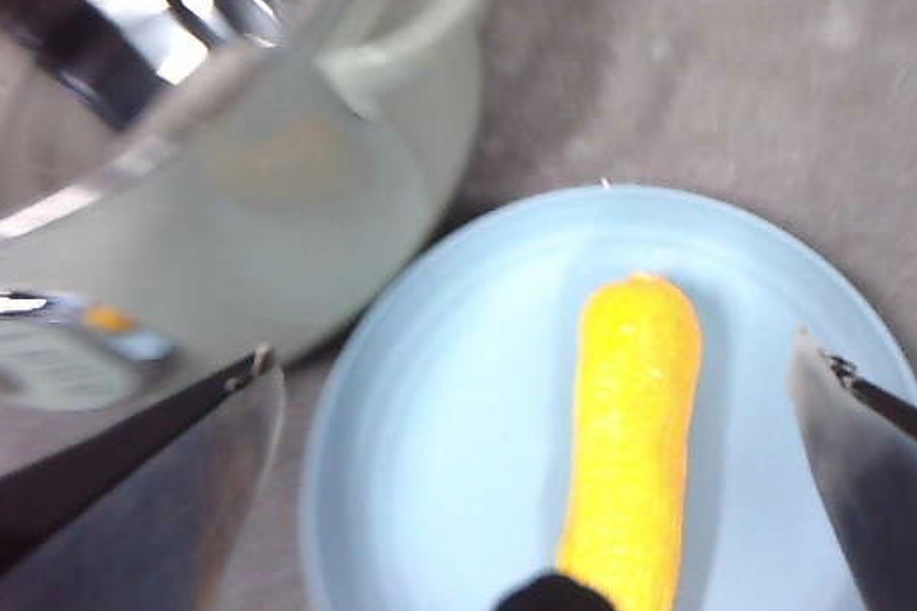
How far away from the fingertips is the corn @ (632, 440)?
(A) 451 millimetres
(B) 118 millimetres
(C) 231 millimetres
B
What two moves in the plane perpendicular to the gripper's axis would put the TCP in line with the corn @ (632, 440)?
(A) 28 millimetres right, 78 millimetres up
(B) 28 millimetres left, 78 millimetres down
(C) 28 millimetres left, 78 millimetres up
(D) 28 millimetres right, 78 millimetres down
D
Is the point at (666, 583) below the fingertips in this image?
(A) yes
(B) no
A
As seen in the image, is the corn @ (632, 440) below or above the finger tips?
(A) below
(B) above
A
